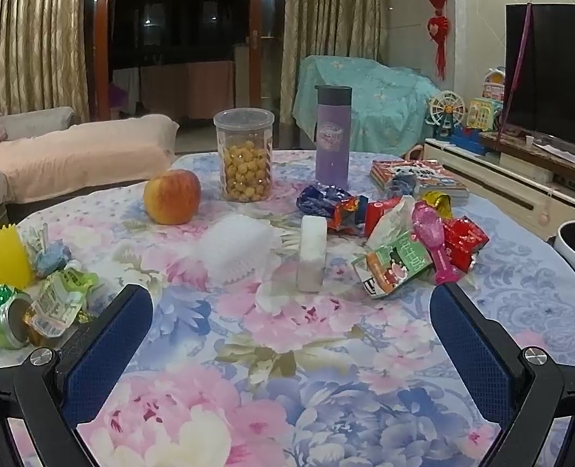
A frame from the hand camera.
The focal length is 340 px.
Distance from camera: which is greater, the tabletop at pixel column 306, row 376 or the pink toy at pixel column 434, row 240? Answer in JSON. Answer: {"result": "pink toy"}
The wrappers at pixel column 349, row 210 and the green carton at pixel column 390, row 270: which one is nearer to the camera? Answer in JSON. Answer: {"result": "green carton"}
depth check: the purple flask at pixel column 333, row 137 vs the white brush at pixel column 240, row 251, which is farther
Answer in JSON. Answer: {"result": "purple flask"}
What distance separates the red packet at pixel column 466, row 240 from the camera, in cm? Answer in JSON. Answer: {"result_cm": 35.4}
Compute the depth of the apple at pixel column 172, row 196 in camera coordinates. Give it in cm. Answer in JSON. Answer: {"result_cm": 45.7}
